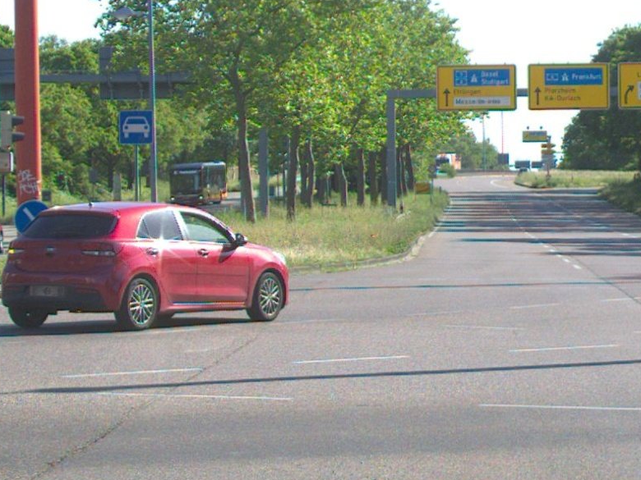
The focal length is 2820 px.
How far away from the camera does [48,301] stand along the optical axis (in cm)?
3127

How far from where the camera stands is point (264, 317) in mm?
33432

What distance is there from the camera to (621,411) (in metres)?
19.8

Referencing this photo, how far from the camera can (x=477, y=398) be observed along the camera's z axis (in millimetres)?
21037

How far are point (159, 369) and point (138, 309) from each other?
697cm

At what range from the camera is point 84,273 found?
1224 inches

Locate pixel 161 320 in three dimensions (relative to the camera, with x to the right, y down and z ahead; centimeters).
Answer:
(-188, 95, 3358)

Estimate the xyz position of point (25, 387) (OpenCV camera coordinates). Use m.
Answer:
(-2.33, 1.16, 22.35)

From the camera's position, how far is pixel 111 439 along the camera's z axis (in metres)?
17.8

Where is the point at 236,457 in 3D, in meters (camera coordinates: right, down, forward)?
(-0.50, 1.27, 16.53)

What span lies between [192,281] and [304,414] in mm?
12736

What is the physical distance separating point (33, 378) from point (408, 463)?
754 centimetres

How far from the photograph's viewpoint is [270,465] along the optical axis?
628 inches

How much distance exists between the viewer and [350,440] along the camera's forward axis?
58.0 ft

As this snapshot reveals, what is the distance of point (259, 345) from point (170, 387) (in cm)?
611

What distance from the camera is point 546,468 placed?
52.0 feet

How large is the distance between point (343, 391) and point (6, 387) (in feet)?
9.23
